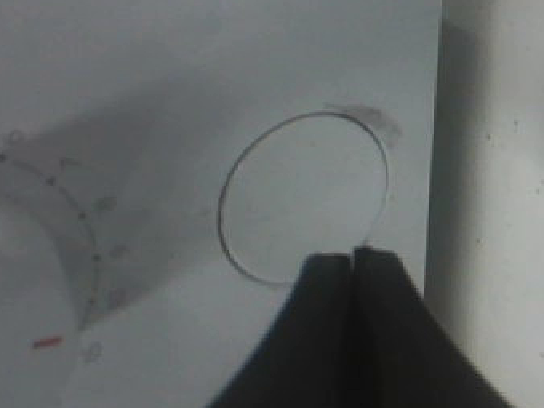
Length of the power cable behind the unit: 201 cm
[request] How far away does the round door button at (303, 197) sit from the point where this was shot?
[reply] 15 centimeters
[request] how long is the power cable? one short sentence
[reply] The power cable is 201 cm long.
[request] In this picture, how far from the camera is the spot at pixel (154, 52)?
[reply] 13 centimeters
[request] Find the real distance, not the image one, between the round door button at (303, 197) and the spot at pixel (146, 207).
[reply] 3 centimeters
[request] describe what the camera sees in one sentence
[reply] A dark gripper is in front of a pale appliance panel with a round outlined button and part of a dial on the left.
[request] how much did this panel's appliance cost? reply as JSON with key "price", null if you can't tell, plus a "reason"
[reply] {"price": null, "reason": "can't tell the price from a photo"}
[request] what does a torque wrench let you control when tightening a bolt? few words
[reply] The tightening torque applied
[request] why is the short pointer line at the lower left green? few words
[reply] It's red, not green.
